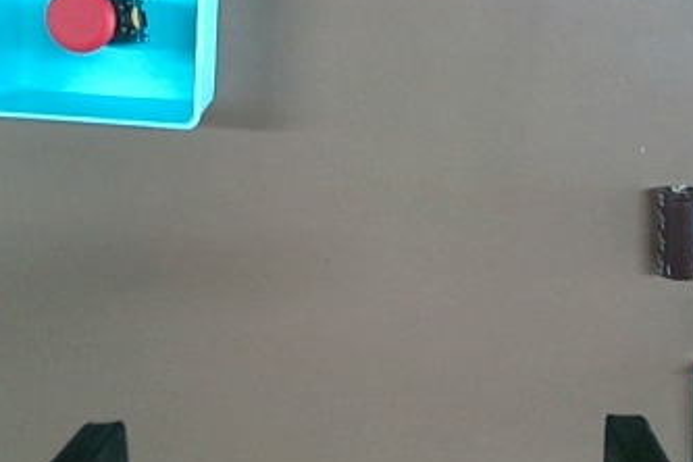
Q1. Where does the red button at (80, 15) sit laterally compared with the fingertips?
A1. Left 183 millimetres

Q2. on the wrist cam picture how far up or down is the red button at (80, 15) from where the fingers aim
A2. Up 103 millimetres

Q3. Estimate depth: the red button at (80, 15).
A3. 452 millimetres

